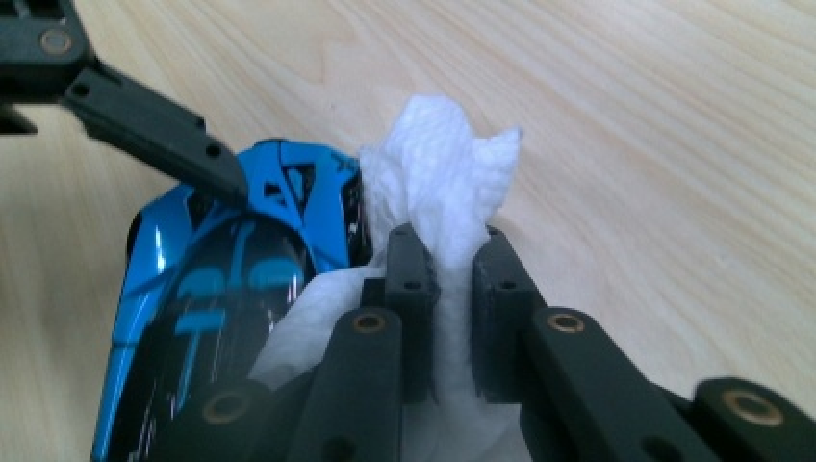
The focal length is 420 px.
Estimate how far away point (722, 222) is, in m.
0.109
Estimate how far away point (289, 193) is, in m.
0.112
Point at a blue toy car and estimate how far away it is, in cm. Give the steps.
Pixel: (226, 262)
Opposite edges: (106, 378), (339, 152)
Span in the image = √((339 - 106)² + (378 - 152)²) = 325 px
Physical span ≈ 7.7 cm
Depth = focal length · physical span / span in the image = 420 · 7.7 / 325 = 10.0 cm
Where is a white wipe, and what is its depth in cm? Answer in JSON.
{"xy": [437, 172], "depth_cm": 8.5}
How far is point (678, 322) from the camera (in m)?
0.101
